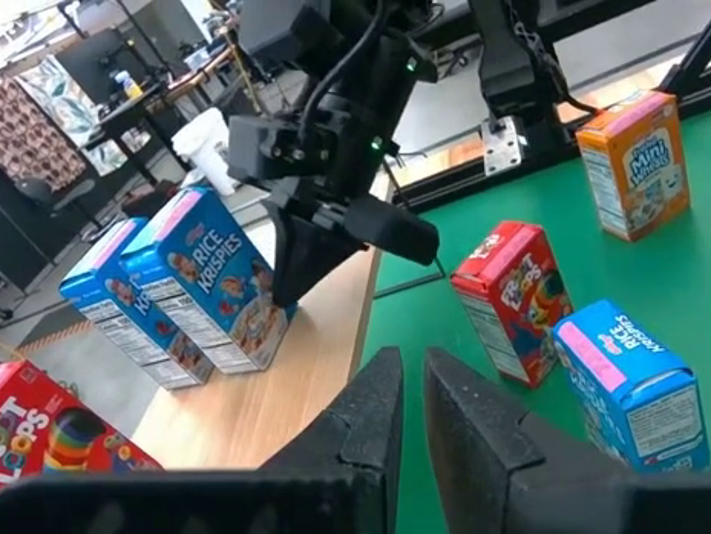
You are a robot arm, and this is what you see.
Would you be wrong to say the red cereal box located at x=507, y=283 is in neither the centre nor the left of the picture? no
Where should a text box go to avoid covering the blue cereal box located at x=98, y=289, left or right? right
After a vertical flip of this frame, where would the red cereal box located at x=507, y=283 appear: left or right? right
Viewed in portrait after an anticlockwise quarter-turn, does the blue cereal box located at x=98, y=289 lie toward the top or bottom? bottom
